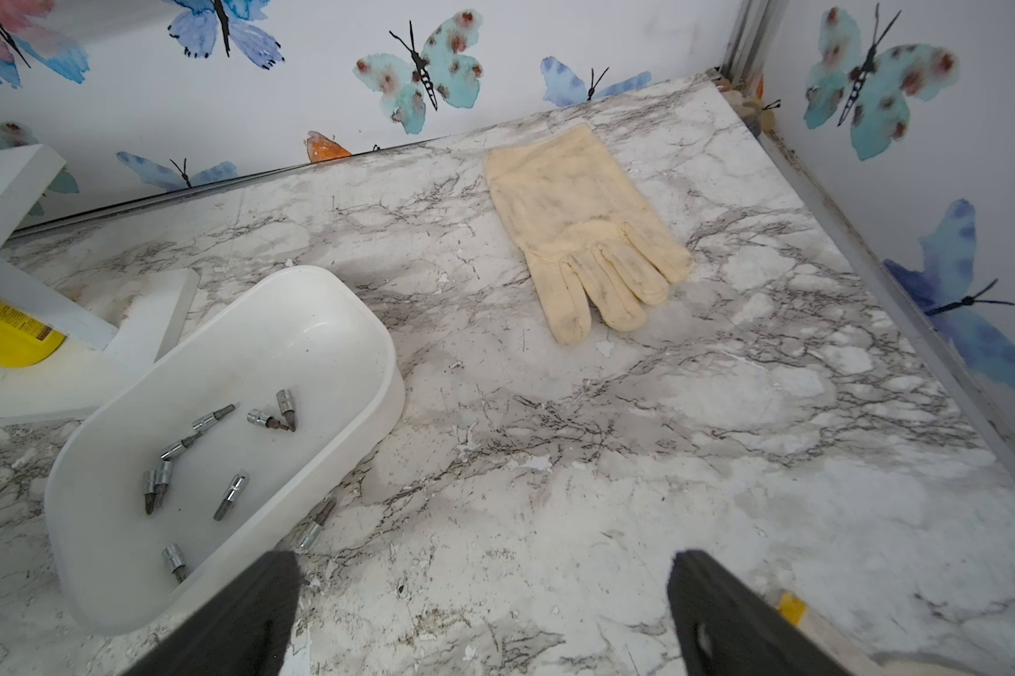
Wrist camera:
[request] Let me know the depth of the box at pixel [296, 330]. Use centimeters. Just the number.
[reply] 37.8
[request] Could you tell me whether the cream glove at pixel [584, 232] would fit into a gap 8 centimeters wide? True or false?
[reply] False
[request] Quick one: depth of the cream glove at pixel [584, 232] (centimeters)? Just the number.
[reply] 37.3
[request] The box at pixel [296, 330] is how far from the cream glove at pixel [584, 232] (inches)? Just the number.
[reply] 11.2
